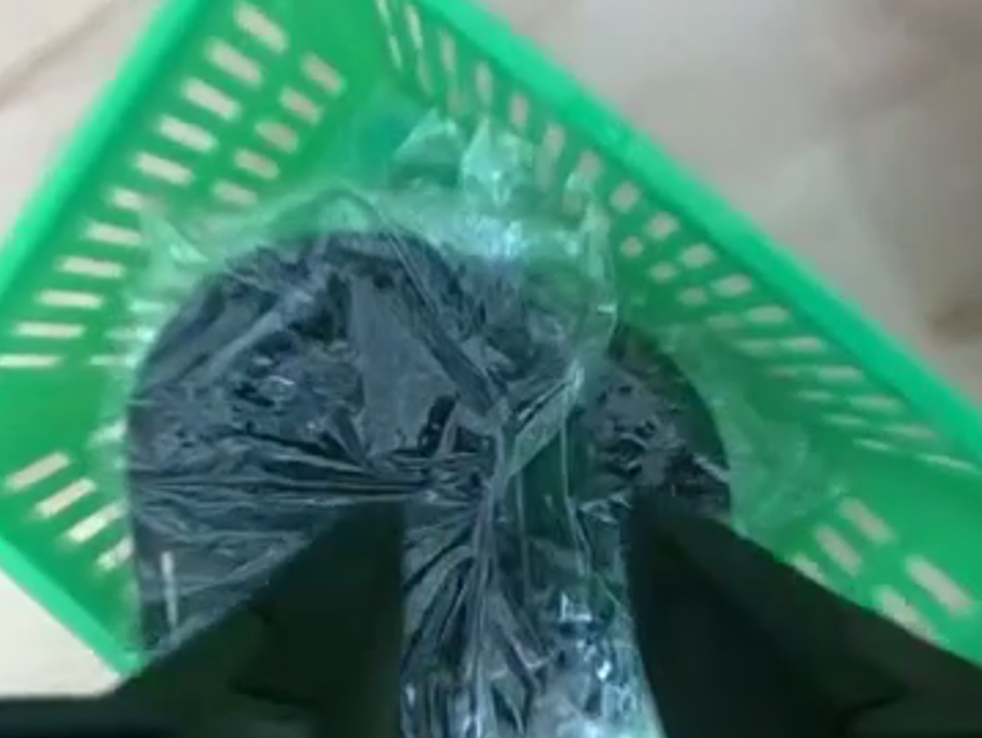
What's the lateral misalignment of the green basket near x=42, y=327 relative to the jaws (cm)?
7.7 cm to the left

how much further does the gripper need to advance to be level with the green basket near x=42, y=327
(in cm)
4.8 cm

